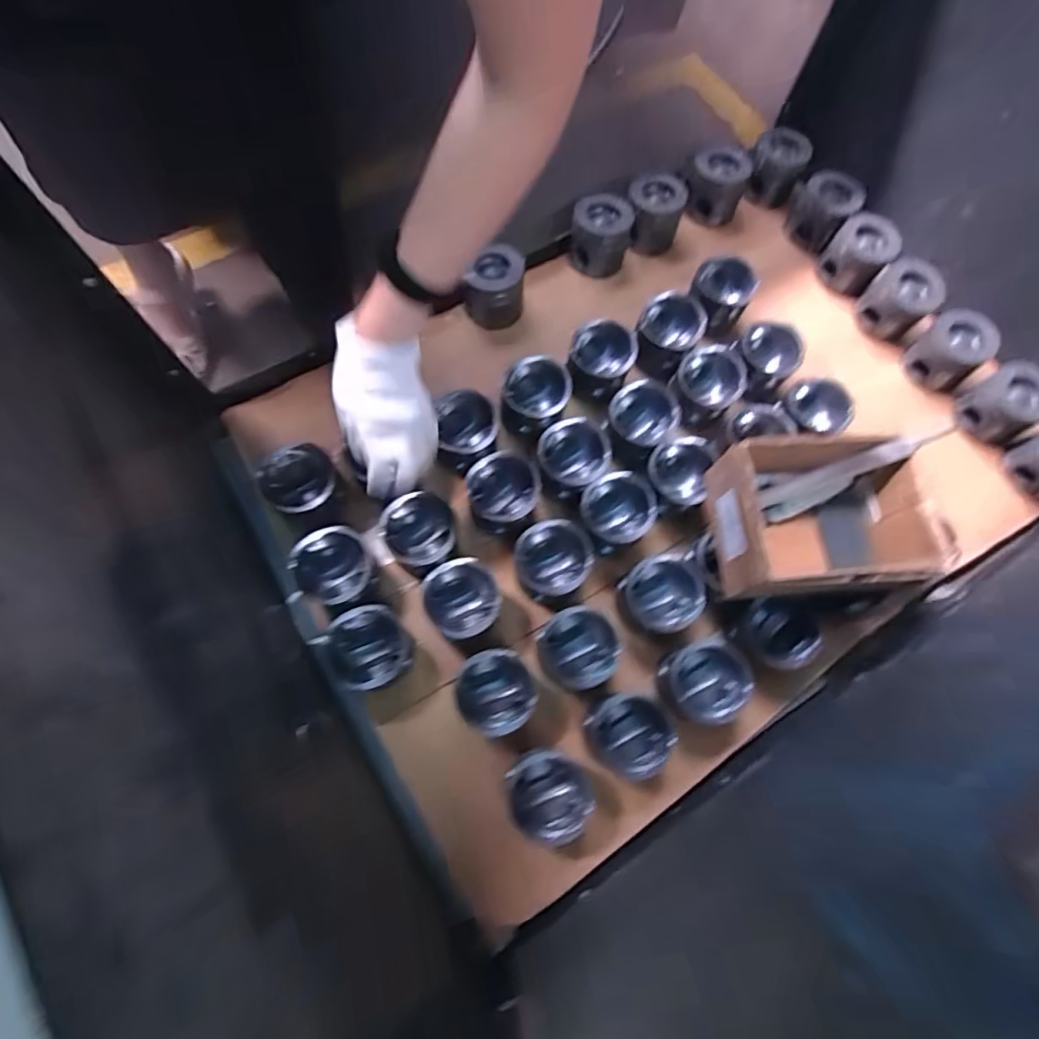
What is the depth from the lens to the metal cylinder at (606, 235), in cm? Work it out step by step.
Opposite edges: (602, 192), (602, 278)
Physical span across the view ≈ 12.6 cm
Span in pixels = 278 − 192 = 86 px
Focal length ≈ 550 px
Distance = focal length × physical span ÷ span in pixels = 550 × 12.6 ÷ 86 = 80.6 cm
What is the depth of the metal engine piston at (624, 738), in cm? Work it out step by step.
Opposite edges: (585, 736), (677, 736)
Physical span across the view ≈ 10.0 cm
Span in pixels = 677 − 585 = 92 px
Distance = focal length × physical span ÷ span in pixels = 550 × 10.0 ÷ 92 = 59.8 cm
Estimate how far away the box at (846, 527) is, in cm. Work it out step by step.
Opposite edges: (713, 546), (947, 529)
Physical span across the view ≈ 25.5 cm
Span in pixels = √((947 − 713)² + (546 − 529)²) = 235 px
Distance = focal length × physical span ÷ span in pixels = 550 × 25.5 ÷ 235 = 59.7 cm
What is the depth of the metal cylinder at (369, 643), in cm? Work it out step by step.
Opposite edges: (342, 613), (392, 684)
Physical span across the view ≈ 9.6 cm
Span in pixels = √((392 − 342)² + (684 − 613)²) = 87 px
Distance = focal length × physical span ÷ span in pixels = 550 × 9.6 ÷ 87 = 60.7 cm
